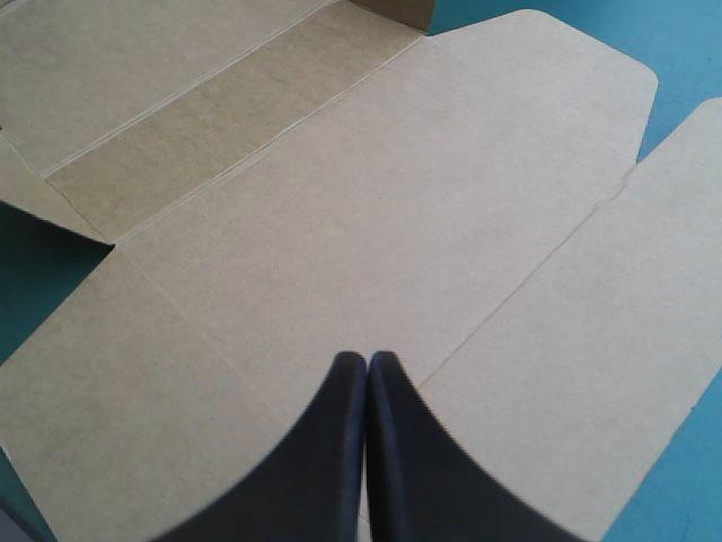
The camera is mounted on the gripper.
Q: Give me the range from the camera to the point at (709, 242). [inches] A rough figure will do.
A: 13 inches.
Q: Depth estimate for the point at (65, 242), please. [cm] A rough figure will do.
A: 33 centimetres.
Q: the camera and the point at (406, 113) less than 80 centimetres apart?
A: Yep.
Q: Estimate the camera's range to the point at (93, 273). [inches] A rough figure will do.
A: 12 inches.
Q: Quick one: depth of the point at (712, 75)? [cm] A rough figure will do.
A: 45 centimetres.
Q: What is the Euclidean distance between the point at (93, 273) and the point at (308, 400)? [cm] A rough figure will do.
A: 15 centimetres.
